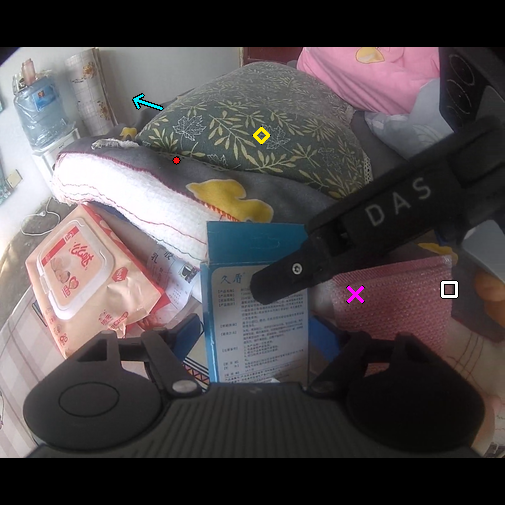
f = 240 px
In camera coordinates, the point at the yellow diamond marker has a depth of 21.2 cm.
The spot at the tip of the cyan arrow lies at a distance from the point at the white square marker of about 188.7 cm.
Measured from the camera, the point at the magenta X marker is 13.3 cm away.
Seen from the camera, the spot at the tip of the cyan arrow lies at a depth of 121.4 cm.
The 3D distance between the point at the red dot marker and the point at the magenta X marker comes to 17.7 cm.
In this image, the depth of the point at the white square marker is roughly 11.0 cm.
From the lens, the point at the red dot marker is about 18.5 cm away.
